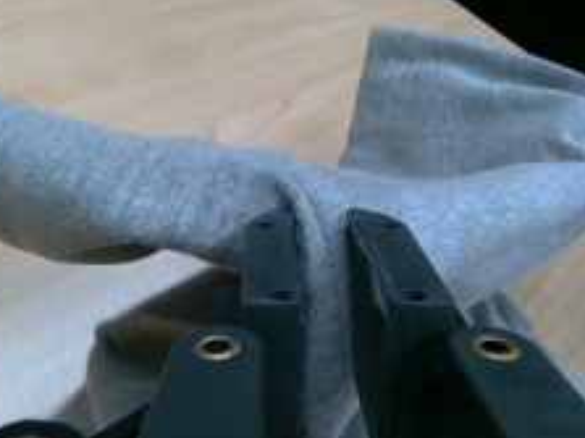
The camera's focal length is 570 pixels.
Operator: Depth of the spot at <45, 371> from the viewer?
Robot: 19.8 cm
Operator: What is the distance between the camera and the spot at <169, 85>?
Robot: 32.3 cm
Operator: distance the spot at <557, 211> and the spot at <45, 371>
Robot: 17.9 cm
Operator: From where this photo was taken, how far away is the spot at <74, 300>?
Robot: 21.9 cm
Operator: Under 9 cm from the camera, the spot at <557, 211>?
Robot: no
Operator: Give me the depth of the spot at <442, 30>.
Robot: 49.4 cm
